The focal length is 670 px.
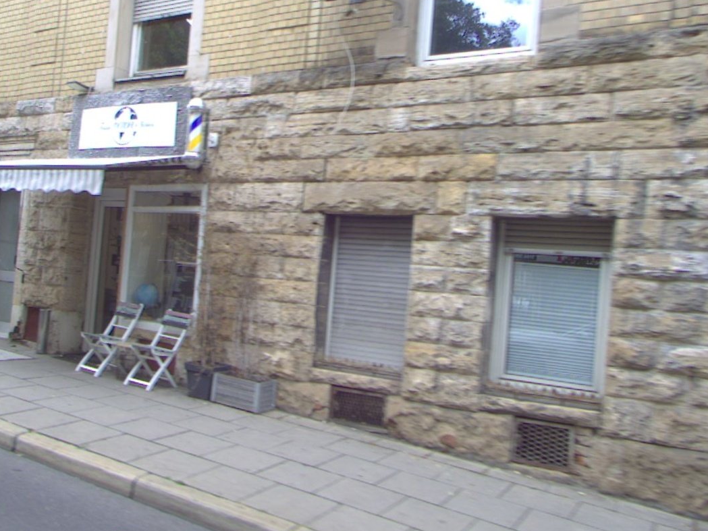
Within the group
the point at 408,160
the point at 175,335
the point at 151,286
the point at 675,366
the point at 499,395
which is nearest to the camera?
the point at 675,366

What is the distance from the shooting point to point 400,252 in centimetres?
675

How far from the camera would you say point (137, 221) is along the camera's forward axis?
8223mm

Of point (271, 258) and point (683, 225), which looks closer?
point (683, 225)

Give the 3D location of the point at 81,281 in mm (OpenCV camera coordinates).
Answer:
(-3700, 203, 8767)

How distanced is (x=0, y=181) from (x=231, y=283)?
269cm

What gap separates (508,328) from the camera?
6.25 metres

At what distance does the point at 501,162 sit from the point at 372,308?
191 centimetres

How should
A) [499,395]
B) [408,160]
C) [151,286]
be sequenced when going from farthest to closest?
[151,286] → [408,160] → [499,395]

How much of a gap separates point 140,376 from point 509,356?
4228 mm

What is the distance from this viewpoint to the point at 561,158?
579cm

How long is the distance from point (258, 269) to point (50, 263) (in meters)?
3.39

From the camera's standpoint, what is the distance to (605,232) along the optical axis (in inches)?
233

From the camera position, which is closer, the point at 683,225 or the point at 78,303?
the point at 683,225

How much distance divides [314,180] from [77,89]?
381 cm

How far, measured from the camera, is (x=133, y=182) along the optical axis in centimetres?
803

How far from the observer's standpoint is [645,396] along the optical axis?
540 cm

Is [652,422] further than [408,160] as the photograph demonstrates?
No

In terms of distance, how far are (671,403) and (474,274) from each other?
5.97 feet

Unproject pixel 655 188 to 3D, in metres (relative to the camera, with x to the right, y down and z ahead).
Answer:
(2.37, -0.58, 5.49)

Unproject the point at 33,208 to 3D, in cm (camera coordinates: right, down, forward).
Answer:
(-440, -75, 884)

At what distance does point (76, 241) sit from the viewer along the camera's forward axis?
28.4 feet

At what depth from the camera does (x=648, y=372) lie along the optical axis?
539 cm
